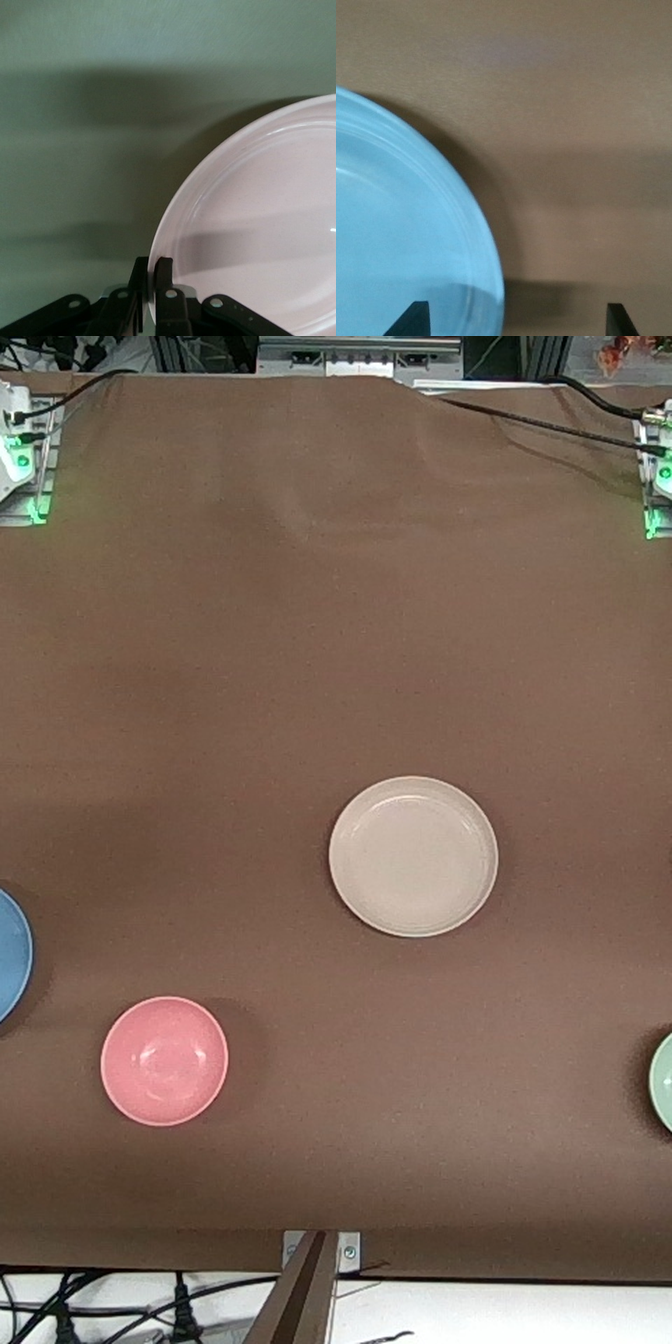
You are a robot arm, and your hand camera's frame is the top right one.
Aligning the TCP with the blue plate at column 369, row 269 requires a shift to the left.
